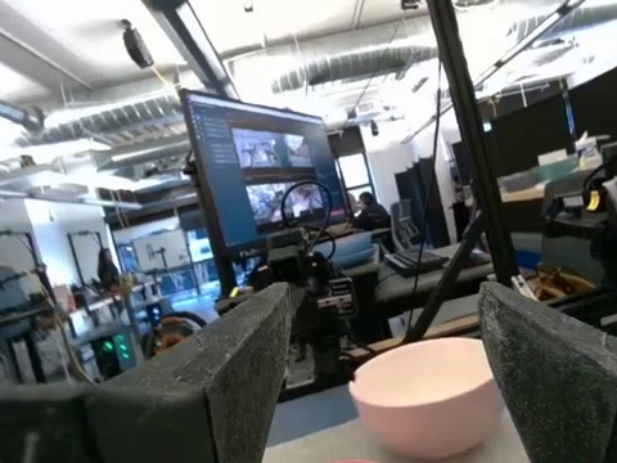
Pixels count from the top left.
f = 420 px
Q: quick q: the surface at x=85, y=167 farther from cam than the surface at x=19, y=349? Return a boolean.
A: True
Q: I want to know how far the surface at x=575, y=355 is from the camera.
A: Approximately 0.06 m.
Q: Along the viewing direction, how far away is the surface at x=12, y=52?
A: Approximately 3.45 m.
